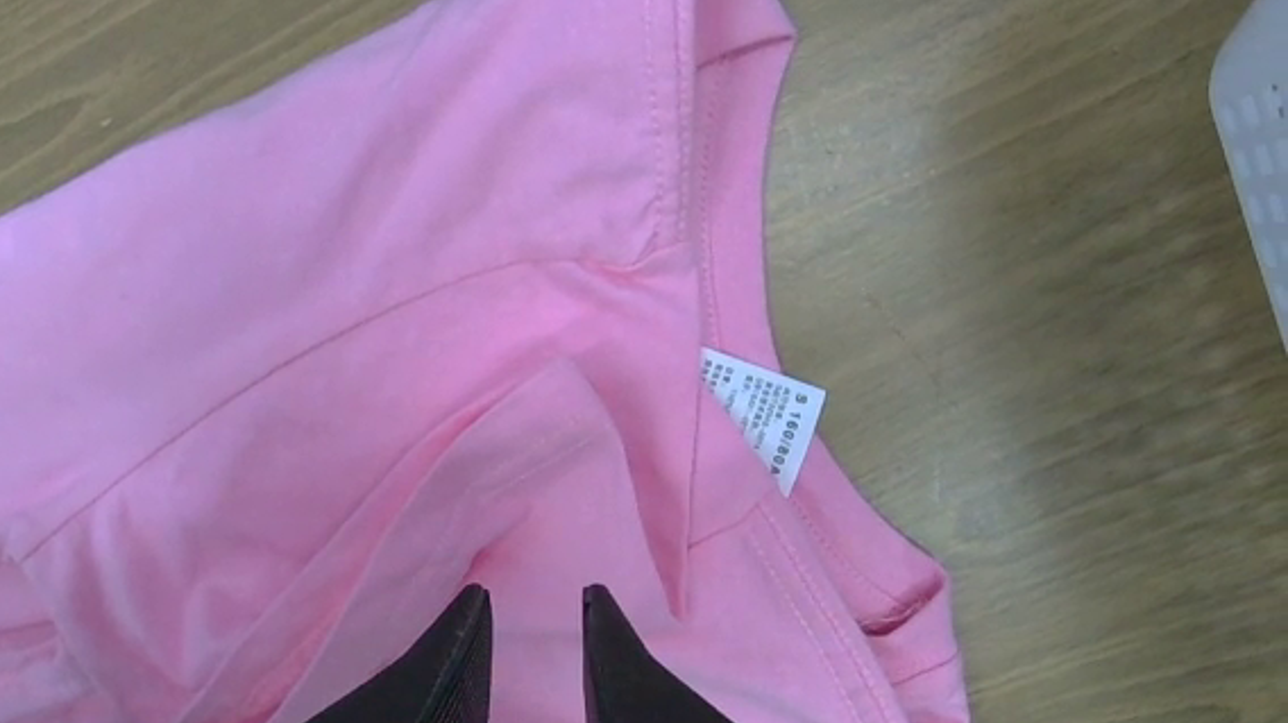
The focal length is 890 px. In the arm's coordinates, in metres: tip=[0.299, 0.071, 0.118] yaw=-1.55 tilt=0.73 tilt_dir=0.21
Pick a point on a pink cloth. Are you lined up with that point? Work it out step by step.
Pink cloth: at (343, 354)
Spot straight below the gripper: (601, 513)
Gap right in the picture ≈ -0.070 m
Gap up in the picture ≈ 0.041 m
Picture right, in the arm's axes = (cos(yaw), sin(yaw)) = (cos(-1.55), sin(-1.55)) = (0.021, -1.000)
Picture up, in the arm's axes = (-sin(yaw), cos(yaw)) = (1.000, 0.021)
Move = gap right × picture right + gap up × picture up = -0.070 × (0.021, -1.000) + 0.041 × (1.000, 0.021) = (0.040, 0.071) m
Target = tip + move = (0.299, 0.071) + (0.040, 0.071) = (0.339, 0.142) m
Length of the move = √(0.040² + 0.071²) = 0.081 m
Lined up (within 0.02 m)? 0.081 ≥ 0.02, so no
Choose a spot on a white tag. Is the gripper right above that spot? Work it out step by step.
White tag: at (776, 406)
Spot straight below the gripper: (601, 513)
Gap right in the picture ≈ 0.045 m
Gap up in the picture ≈ 0.027 m
Picture right, in the arm's axes = (cos(yaw), sin(yaw)) = (cos(-1.55), sin(-1.55)) = (0.021, -1.000)
Picture up, in the arm's axes = (-sin(yaw), cos(yaw)) = (1.000, 0.021)
Move = gap right × picture right + gap up × picture up = 0.045 × (0.021, -1.000) + 0.027 × (1.000, 0.021) = (0.028, -0.044) m
Target = tip + move = (0.299, 0.071) + (0.028, -0.044) = (0.327, 0.027) m
Length of the move = √(0.028² + (-0.044)²) = 0.052 m
Lined up (within 0.02 m)? 0.052 ≥ 0.02, so no
